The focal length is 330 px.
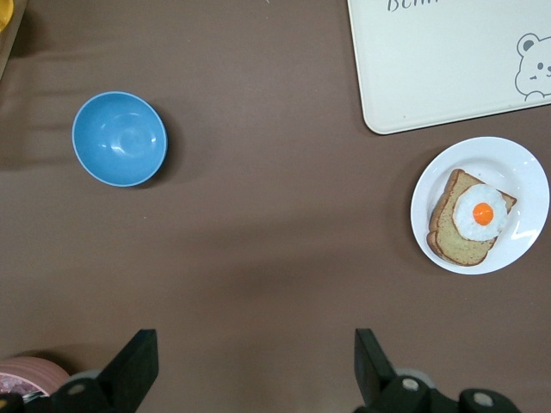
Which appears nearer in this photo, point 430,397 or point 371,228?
point 430,397

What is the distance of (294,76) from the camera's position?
51.5cm

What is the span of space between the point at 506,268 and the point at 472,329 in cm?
12.4

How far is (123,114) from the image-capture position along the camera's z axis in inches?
19.85

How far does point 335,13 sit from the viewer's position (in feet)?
1.641

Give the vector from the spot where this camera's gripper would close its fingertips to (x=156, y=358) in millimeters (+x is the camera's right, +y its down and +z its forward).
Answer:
(-46, 6, -12)

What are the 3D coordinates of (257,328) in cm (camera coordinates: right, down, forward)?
(-3.6, 20.8, 58.7)

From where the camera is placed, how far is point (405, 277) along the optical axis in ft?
1.889

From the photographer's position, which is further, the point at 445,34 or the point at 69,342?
the point at 69,342

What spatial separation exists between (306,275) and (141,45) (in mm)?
449

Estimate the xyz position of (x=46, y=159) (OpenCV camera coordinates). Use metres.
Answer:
(-0.372, -0.081, 0.530)

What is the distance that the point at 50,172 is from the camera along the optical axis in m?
0.534

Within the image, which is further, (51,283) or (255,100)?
(51,283)

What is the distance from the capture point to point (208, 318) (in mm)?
582

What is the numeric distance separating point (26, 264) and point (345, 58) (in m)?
0.624

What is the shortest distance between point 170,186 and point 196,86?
163mm

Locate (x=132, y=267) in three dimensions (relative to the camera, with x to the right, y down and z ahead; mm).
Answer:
(-248, 97, 563)

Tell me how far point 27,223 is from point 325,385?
588 mm

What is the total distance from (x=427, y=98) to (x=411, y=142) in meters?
0.071

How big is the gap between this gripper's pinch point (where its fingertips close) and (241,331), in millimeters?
453

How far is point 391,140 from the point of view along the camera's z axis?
1.755ft

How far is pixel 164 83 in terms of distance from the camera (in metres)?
0.513

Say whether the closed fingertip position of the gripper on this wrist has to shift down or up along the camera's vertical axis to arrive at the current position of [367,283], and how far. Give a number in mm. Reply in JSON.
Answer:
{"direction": "down", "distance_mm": 64}

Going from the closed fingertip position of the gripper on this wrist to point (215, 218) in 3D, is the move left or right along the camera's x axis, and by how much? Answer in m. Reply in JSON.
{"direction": "left", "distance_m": 0.093}

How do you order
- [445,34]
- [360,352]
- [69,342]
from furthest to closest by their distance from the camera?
1. [69,342]
2. [445,34]
3. [360,352]

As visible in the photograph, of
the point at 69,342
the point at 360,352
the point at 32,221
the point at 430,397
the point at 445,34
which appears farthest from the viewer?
the point at 69,342

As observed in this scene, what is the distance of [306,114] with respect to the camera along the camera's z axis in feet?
1.723
